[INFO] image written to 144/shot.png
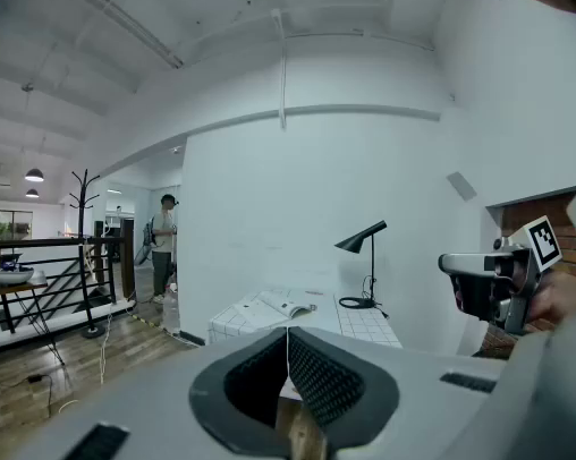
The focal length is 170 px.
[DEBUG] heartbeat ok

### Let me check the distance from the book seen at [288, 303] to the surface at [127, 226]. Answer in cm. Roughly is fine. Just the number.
258

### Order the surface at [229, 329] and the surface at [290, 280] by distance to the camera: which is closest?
surface at [229, 329]

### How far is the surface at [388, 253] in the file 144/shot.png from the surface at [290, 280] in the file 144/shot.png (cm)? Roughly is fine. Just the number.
72

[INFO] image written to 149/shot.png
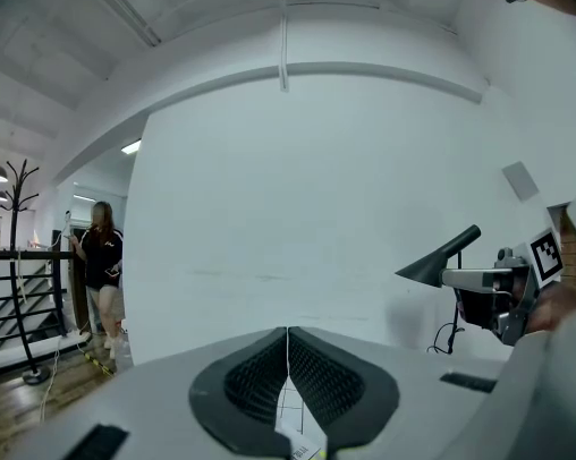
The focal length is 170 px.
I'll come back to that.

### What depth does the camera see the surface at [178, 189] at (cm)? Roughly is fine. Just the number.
82

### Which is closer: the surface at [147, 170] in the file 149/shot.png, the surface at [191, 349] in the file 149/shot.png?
surface at [191, 349] in the file 149/shot.png

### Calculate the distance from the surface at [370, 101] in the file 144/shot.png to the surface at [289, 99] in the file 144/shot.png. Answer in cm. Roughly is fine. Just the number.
63

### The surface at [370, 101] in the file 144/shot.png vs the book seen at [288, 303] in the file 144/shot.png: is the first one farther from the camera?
Yes.

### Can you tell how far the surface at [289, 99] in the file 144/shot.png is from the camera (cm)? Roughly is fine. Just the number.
124

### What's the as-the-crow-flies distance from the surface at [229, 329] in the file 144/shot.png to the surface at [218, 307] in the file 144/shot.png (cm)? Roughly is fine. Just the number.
88

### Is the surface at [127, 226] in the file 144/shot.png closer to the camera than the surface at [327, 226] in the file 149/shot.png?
No.

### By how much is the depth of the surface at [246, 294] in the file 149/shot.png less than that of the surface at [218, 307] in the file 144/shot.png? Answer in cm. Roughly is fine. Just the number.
68

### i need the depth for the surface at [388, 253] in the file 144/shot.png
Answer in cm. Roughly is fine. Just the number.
107

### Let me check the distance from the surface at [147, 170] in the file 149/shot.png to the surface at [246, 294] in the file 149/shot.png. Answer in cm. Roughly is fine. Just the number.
100

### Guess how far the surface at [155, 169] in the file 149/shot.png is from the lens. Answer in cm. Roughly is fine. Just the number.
87

